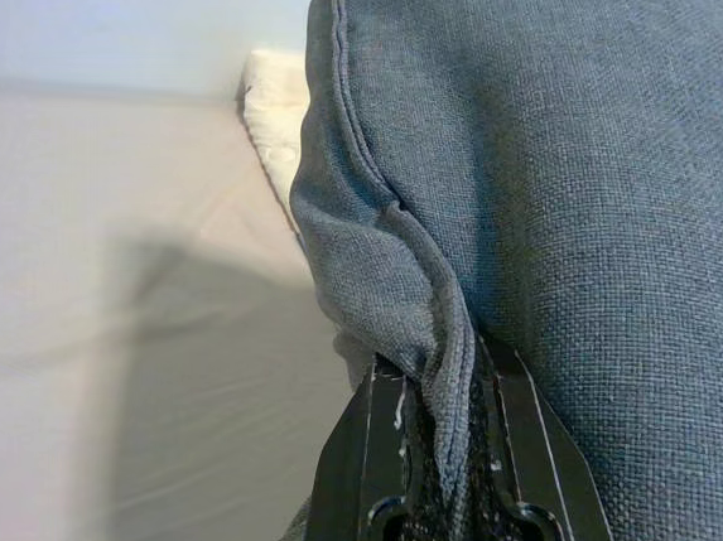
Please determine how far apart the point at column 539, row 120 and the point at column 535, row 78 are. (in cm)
Around 1.2 cm, point to point.
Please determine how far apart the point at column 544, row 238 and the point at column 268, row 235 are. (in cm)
Around 56.6 cm, point to point.
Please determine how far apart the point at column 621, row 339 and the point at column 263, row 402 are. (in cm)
Around 42.2 cm, point to point.
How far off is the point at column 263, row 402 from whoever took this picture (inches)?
The depth is 18.5 in.
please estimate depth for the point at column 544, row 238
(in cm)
I'd estimate 9.5 cm.
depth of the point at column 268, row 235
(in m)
The point at column 268, row 235 sits about 0.639 m away.
